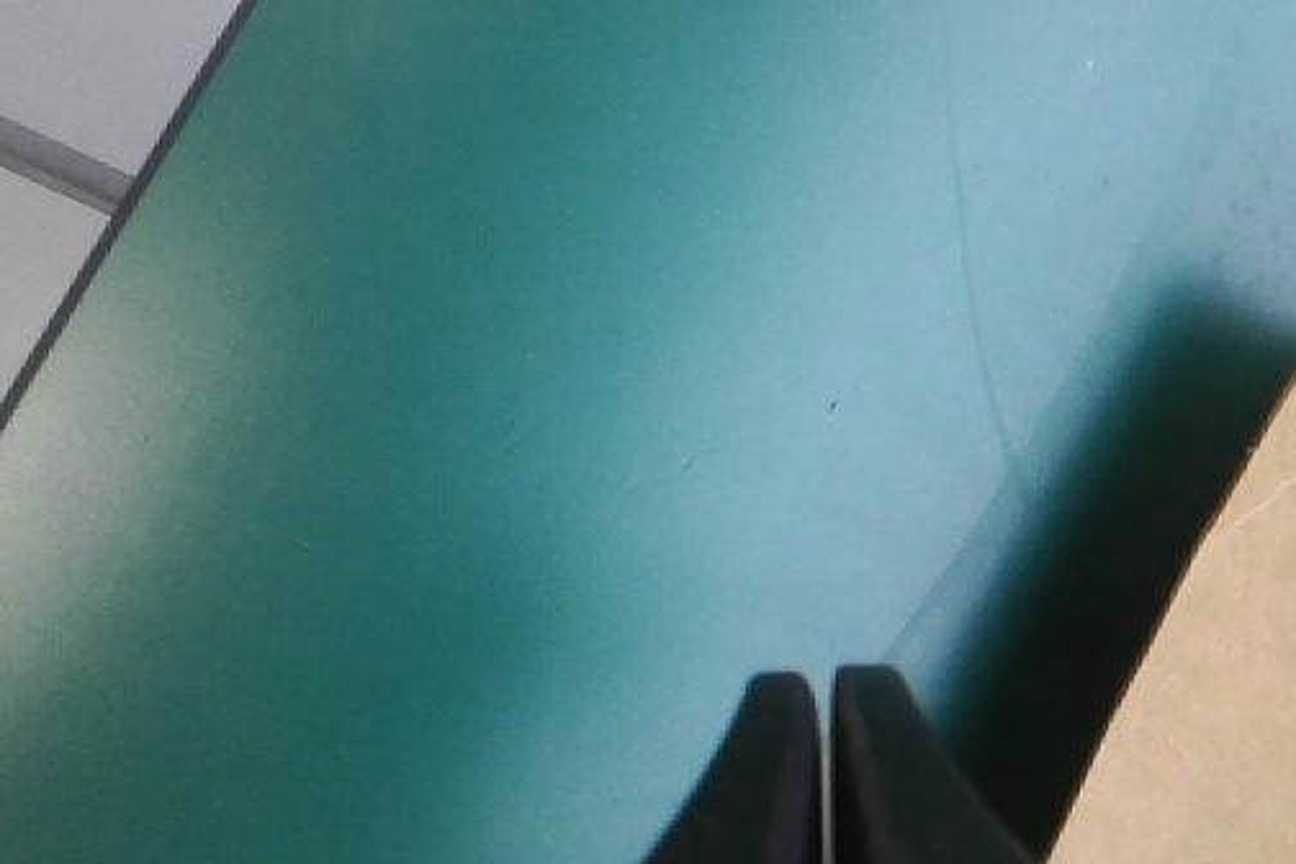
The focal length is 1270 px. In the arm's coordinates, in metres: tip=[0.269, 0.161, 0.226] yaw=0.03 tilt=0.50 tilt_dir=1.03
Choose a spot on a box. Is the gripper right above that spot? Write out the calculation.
Box: at (1289, 700)
Where the gripper would land: (612, 624)
Gap right in the picture ≈ 0.156 m
Gap up in the picture ≈ -0.026 m
Picture right, in the arm's axes = (cos(yaw), sin(yaw)) = (cos(0.03), sin(0.03)) = (1.000, 0.030)
Picture up, in the arm's axes = (-sin(yaw), cos(yaw)) = (-0.030, 1.000)
Move = gap right * picture right + gap up * picture up = 0.156 * (1.000, 0.030) + (-0.026) * (-0.030, 1.000) = (0.157, -0.021) m
New position = tip + move = (0.269, 0.161) + (0.157, -0.021) = (0.426, 0.140) m
Length of the move = sqrt(0.157^2 + (-0.021)^2) = 0.158 m
Lined up (within 0.02 m)? 0.158 >= 0.02, so no
